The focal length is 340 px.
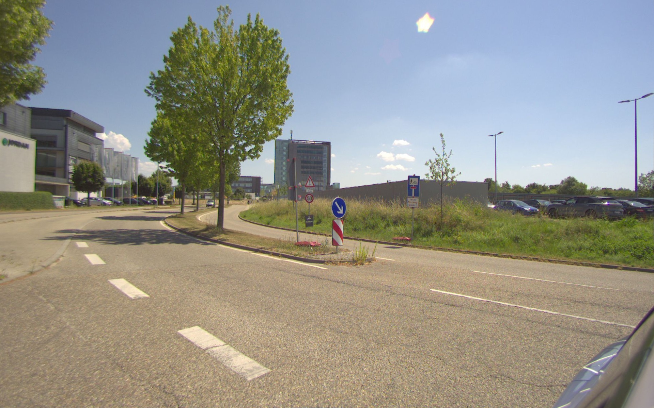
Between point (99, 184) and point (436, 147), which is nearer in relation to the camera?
point (436, 147)

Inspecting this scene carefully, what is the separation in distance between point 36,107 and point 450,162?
301 ft

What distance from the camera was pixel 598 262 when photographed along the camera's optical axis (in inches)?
422

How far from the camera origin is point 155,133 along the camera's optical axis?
25981 mm

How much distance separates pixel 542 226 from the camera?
13.8 m

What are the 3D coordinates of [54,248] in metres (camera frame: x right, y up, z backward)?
(-6.74, -1.18, -8.50)

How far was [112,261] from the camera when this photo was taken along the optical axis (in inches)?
292

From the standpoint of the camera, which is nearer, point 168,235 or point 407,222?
point 168,235

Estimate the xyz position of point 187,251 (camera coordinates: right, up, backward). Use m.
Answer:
(-3.92, -1.43, -9.80)

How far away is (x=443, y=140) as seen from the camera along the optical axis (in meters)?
16.5

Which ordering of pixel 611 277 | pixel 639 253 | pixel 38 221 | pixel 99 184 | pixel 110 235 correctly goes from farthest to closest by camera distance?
pixel 99 184 → pixel 38 221 → pixel 110 235 → pixel 639 253 → pixel 611 277

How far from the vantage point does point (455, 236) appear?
47.6ft

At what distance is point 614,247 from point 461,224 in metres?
5.36

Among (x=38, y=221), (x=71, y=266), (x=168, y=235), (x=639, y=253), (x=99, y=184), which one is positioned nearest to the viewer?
(x=71, y=266)

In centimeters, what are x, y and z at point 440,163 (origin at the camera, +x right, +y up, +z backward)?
(566, 170, -1617)

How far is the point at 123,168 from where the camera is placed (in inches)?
2075

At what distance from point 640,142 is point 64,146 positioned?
9557 cm

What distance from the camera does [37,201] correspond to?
1151 inches

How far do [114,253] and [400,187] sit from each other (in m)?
18.0

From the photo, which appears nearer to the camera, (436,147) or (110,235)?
(110,235)

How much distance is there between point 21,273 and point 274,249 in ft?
19.6

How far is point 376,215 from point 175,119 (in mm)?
11611

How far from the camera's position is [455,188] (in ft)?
71.2
